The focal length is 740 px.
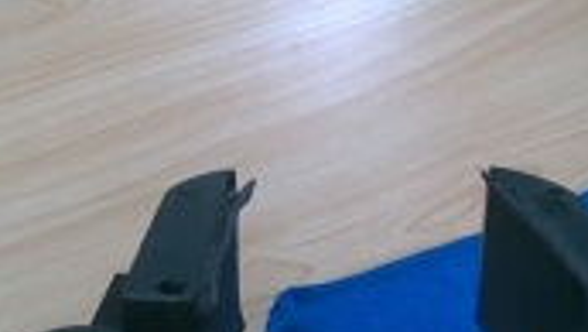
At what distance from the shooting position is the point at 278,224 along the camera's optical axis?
25.6 centimetres

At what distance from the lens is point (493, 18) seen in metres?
0.34

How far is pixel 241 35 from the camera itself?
321 mm

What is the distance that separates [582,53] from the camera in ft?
1.08

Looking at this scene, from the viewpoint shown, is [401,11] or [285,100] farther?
[401,11]

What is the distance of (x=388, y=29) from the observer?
1.085 feet

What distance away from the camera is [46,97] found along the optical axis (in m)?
0.29

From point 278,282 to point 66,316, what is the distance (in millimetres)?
67

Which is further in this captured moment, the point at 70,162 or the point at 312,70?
the point at 312,70

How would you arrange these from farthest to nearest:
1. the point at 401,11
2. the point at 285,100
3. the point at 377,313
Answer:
the point at 401,11, the point at 285,100, the point at 377,313

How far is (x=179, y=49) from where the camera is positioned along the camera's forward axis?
0.31 meters

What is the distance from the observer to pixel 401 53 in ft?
1.05

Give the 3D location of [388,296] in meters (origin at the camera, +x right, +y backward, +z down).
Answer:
(0.030, -0.236, 0.042)

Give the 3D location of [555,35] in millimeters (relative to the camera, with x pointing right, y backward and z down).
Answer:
(117, -334, -58)

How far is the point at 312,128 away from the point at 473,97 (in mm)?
69

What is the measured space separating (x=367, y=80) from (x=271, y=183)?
6.9 centimetres

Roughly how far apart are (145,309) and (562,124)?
10.13 inches

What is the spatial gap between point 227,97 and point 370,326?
114 mm

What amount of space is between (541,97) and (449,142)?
5.1cm

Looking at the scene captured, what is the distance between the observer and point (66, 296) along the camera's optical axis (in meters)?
0.23

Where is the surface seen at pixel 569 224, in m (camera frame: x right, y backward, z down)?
(0.032, -0.086, 0.007)

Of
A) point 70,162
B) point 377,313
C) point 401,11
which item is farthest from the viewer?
point 401,11

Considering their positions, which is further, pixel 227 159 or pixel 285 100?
pixel 285 100
